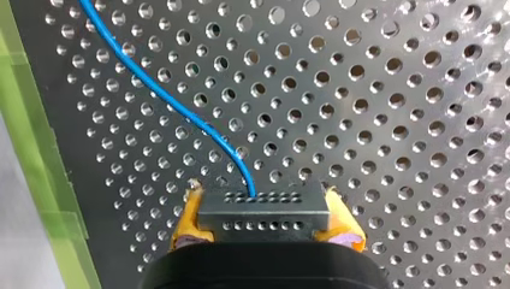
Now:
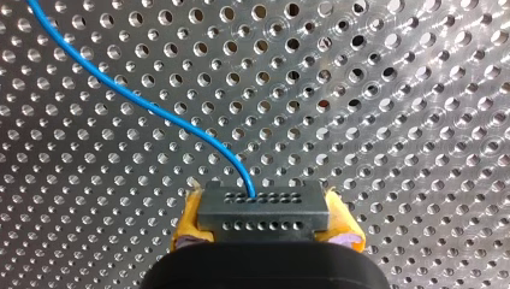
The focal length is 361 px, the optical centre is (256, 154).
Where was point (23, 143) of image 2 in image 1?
hidden
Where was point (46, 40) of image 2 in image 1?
[248, 107]
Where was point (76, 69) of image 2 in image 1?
[280, 134]
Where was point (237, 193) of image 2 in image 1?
on the gripper
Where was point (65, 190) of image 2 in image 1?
hidden
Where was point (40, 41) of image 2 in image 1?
[243, 109]
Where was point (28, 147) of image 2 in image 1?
hidden
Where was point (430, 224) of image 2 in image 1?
out of view
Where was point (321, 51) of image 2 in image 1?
out of view
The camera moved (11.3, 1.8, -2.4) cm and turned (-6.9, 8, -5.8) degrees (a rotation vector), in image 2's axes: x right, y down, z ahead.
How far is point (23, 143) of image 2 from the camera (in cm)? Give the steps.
In image 1: hidden, so can't triangulate
Depth ≈ 29.0 cm
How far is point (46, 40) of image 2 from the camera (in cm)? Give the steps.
In image 1: (248, 107)
Lens distortion: small
Without the rotation = (248, 107) rotated by (6.9, -8, 5.8) degrees = (204, 58)
Parallax in x = 204 - 46 = 158 px
Pixels from centre = 204 - 256 = -52 px
Depth = (focal length × move right - pixels from centre × move ahead) / parallax = (361 × 11.3 - (-52) × (-2.4)) / 158 = (4079.3 - 124.8) / 158 = 3954.5 / 158 = 25.0 cm
